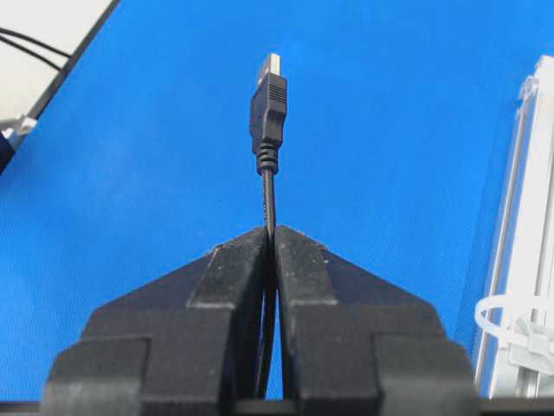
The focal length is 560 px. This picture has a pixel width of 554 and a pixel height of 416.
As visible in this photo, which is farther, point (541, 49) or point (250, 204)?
point (541, 49)

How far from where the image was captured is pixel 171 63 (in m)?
0.34

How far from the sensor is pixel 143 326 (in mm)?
76

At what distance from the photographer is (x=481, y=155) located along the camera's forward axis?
319 millimetres

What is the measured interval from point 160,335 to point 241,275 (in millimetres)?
32

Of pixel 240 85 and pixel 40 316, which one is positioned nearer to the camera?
pixel 40 316

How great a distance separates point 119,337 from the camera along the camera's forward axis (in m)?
0.07

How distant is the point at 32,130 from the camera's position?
31.4 centimetres

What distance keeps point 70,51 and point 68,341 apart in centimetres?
18.6

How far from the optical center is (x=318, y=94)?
13.19 inches

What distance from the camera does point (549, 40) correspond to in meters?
0.37

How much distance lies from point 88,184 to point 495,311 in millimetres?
211

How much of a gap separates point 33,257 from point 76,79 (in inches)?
4.57

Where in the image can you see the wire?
(269,104)

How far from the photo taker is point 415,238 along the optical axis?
11.43 inches

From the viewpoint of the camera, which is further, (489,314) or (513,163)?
(513,163)

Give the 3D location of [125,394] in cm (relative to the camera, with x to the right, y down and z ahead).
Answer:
(-1.7, 2.1, 6.5)

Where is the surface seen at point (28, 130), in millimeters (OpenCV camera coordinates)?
(-135, -47, 310)
